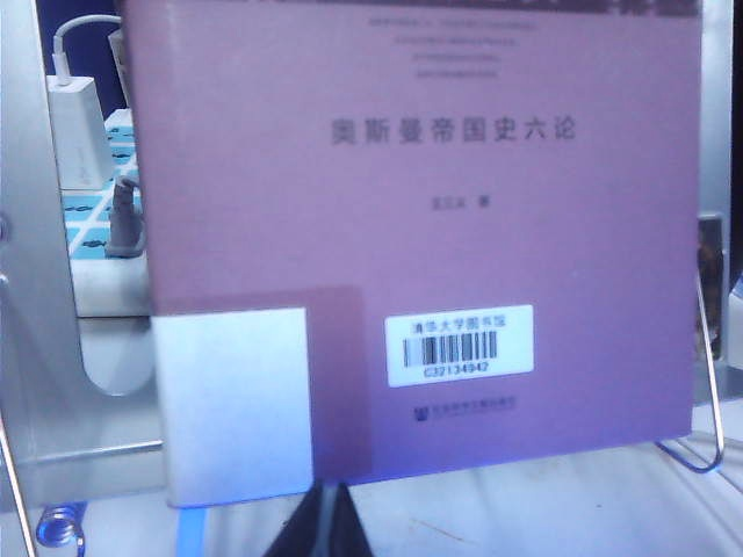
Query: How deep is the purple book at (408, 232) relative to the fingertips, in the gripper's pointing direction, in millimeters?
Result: Around 47 mm to go.
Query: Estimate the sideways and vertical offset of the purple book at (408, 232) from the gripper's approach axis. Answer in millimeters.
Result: Move the gripper 15 mm right and 30 mm up.
